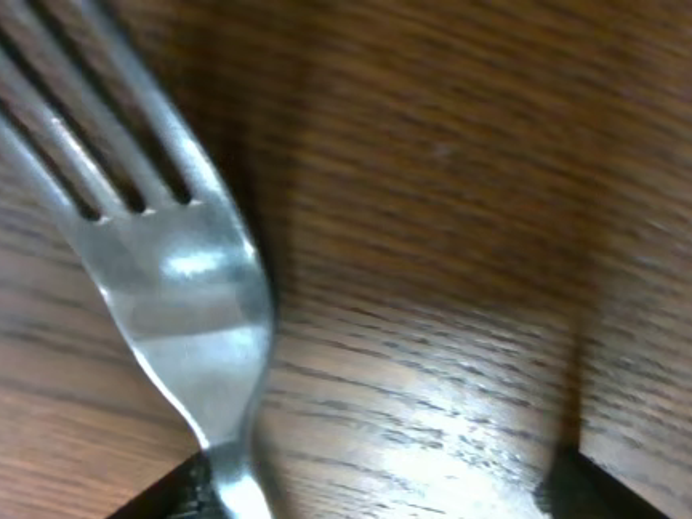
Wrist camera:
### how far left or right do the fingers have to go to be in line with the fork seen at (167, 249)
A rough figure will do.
Left by 3 centimeters

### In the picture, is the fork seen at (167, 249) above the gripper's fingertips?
Yes

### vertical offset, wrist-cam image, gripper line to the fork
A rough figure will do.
Up by 4 centimeters

